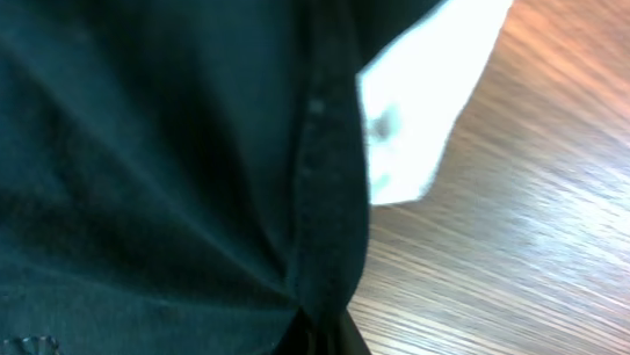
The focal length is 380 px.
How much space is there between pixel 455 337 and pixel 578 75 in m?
0.100

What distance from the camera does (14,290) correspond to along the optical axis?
0.124 metres

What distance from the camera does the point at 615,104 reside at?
0.118 m

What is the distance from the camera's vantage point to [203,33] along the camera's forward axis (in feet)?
0.343

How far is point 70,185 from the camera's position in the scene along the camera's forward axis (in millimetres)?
115

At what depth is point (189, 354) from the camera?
13.2 cm

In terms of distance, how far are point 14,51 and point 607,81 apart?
0.566ft

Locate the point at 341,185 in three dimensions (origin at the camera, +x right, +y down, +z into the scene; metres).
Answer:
(0.008, 0.002, 0.116)

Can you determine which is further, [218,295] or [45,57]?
[218,295]

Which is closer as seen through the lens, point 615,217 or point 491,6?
point 491,6

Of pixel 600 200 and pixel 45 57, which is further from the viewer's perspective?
pixel 600 200

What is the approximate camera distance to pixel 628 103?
11.8cm

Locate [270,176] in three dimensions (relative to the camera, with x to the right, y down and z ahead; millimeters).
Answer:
(-13, 0, 116)

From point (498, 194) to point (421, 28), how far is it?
0.061 meters

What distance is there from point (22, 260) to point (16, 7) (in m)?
0.075

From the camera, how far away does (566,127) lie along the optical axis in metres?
0.119

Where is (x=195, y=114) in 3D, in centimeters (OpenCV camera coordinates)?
(-3.5, -1.8, 11.1)

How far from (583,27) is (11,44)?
161 mm

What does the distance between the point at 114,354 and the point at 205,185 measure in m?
0.072

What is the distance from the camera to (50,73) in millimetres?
105

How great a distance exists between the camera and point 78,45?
4.06 inches
